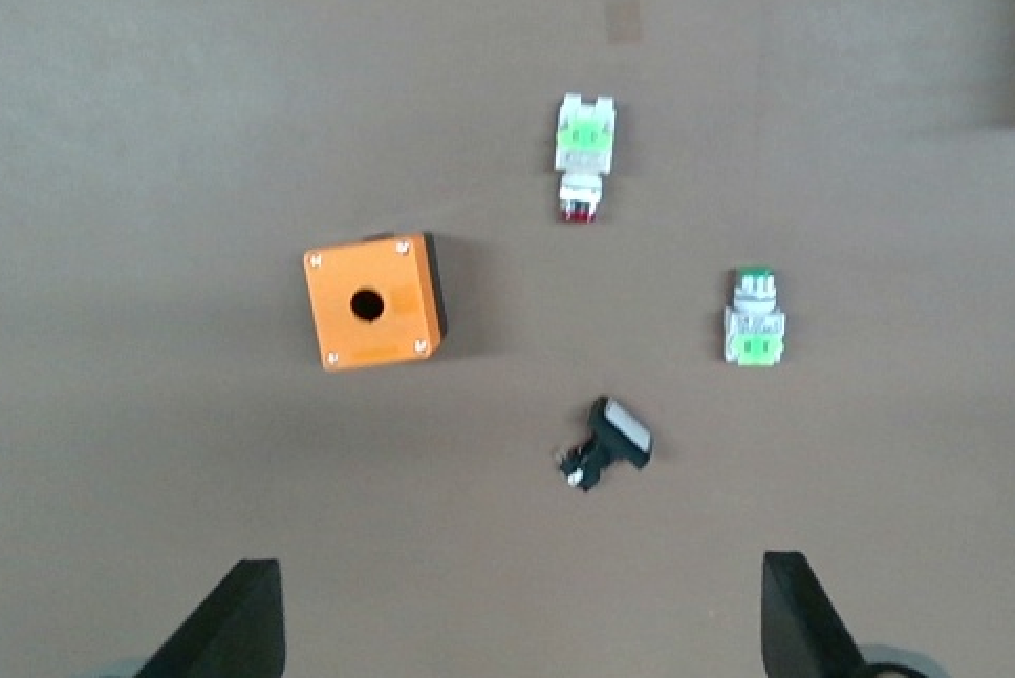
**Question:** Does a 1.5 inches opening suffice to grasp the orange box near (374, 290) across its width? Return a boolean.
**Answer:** False

